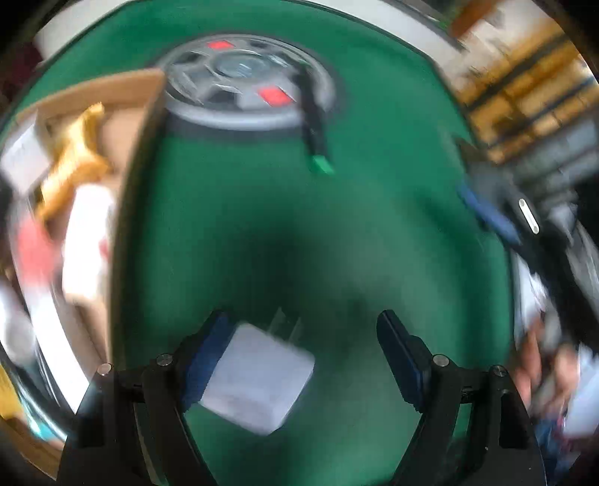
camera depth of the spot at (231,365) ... 10.8 centimeters
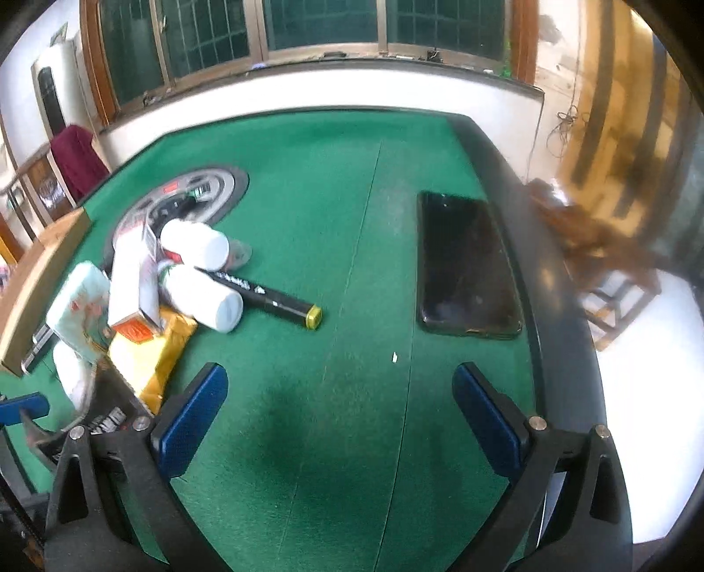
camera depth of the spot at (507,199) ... 24.7 centimeters
